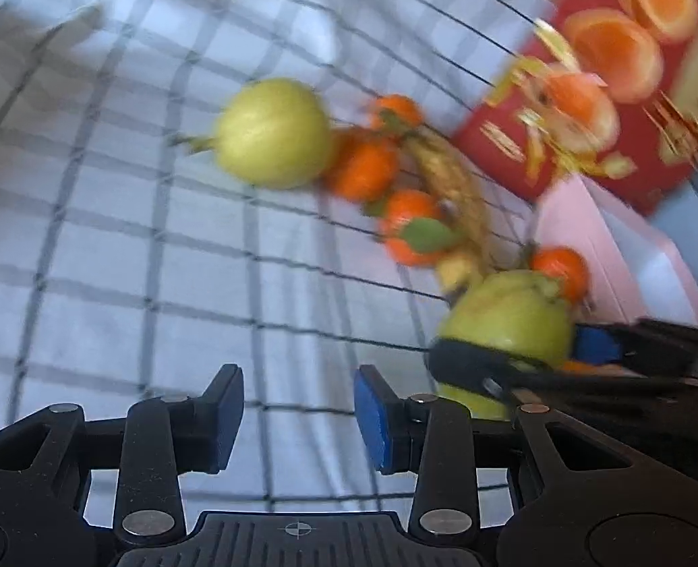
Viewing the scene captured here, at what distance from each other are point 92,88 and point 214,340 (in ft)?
0.55

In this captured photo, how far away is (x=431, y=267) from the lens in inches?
12.16

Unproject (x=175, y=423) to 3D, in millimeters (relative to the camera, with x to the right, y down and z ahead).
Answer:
(-34, 28, 94)

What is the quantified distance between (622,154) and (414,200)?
262mm

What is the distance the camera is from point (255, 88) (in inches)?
9.44

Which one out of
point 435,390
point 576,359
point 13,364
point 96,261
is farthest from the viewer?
point 435,390

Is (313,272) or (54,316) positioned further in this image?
(313,272)

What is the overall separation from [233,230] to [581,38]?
327 millimetres

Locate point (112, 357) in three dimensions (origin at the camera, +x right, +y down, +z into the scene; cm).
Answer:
(-8.8, 2.9, 17.3)

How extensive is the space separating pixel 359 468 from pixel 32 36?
0.29 metres

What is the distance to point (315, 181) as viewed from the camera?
0.989 ft

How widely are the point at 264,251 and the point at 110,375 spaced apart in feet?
0.34

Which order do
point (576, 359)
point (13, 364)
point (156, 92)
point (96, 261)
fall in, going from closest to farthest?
point (13, 364), point (96, 261), point (576, 359), point (156, 92)

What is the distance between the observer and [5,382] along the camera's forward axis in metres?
0.14

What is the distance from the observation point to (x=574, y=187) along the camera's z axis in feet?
1.27

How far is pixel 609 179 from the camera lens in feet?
1.39

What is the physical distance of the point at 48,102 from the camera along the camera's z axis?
0.22m

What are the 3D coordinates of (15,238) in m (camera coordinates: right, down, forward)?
(-0.137, -0.017, 0.175)

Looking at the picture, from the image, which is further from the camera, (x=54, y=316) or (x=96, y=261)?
(x=96, y=261)

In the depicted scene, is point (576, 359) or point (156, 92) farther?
point (156, 92)

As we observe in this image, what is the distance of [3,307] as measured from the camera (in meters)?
0.16

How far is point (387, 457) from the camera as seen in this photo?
104mm

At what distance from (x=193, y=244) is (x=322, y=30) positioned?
197mm
